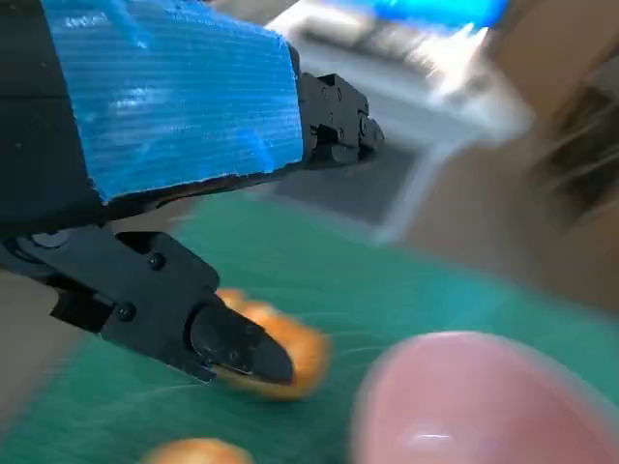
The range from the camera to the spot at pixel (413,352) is 11.1 inches.
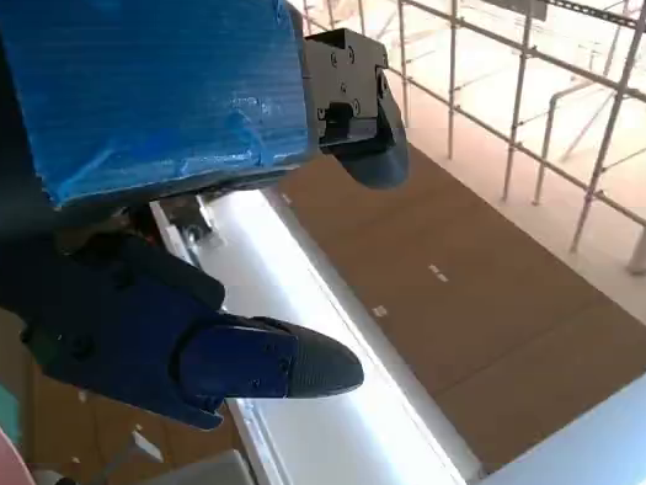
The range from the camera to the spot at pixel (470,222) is 98.5 inches.
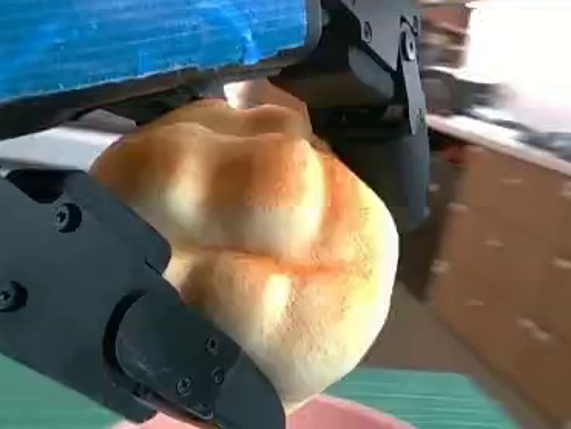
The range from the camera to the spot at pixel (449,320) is 100.3 inches.
